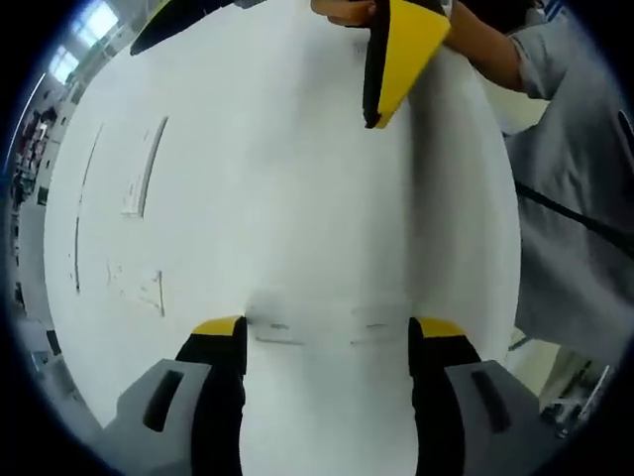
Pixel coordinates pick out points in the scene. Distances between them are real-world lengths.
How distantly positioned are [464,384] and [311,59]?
25.2 centimetres

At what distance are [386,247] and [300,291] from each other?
64 mm

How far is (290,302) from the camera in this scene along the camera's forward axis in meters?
0.135

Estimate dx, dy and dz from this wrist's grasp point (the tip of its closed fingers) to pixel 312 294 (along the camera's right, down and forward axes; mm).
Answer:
(-6, -10, 11)

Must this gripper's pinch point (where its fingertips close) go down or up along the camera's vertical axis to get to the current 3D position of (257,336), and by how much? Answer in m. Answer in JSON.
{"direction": "down", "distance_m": 0.025}

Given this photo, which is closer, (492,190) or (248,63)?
(492,190)

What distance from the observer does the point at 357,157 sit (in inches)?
5.57

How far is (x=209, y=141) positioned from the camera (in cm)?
14.9

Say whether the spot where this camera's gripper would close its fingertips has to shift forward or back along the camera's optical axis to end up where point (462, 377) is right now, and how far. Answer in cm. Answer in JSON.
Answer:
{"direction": "back", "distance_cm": 7.4}

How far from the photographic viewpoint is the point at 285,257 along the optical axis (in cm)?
13.8

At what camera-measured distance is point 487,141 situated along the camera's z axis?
13.9 centimetres

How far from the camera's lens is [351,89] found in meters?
0.147

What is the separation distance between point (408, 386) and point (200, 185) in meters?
0.233

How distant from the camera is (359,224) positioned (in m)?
0.138

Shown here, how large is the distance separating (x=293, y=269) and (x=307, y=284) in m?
0.013

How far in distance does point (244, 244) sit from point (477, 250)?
0.176 m

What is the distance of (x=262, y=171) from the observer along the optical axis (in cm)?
14.4

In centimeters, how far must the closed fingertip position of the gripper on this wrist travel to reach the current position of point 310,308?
1.2

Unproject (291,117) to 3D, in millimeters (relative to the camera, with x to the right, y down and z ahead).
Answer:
(-26, -91, 147)

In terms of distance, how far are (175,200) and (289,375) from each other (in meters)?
0.169

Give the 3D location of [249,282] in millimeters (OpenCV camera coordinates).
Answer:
(-53, 34, 137)

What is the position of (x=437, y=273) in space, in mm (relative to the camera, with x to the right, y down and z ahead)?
(80, 28, 133)

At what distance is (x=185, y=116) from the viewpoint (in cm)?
15.3

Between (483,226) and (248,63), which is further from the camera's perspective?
(248,63)
